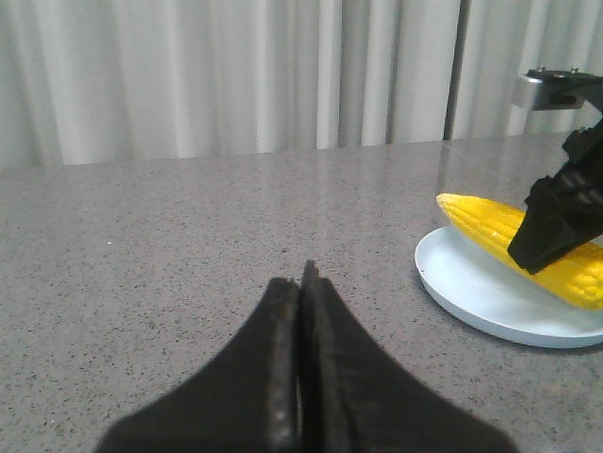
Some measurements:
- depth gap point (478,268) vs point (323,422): 37.6 cm
